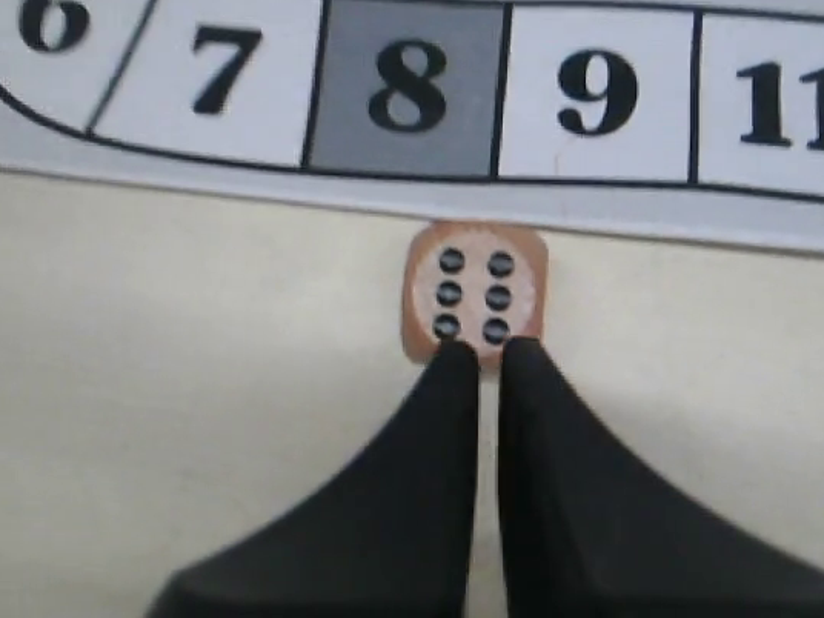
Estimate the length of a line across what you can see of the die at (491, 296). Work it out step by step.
Physical span ≈ 2.9 cm
Edge pixels: (403, 290), (544, 301)
Span in pixels = sqrt((544 - 403)^2 + (301 - 290)^2) = 141 px
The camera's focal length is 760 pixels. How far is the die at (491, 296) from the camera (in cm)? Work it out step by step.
Distance = focal length * physical span / span in pixels = 760 * 2.9 / 141 = 15.6 cm
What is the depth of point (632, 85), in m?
0.18
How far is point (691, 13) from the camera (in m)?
0.19
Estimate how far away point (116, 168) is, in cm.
18.9
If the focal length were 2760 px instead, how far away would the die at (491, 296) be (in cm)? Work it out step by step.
Distance = focal length * physical span / span in pixels = 2760 * 2.9 / 141 = 56.8 cm
